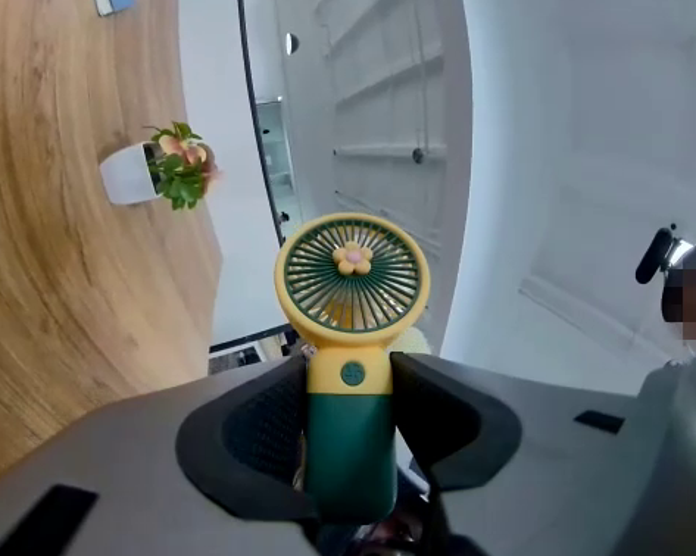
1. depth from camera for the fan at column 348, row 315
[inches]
3.8 in
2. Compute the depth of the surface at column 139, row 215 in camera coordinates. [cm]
24.5 cm
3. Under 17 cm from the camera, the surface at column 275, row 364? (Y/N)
Y
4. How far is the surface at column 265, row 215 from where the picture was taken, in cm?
80.1 cm
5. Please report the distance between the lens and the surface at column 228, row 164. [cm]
66.8 cm
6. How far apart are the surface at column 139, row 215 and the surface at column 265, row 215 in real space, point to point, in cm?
57.7 cm
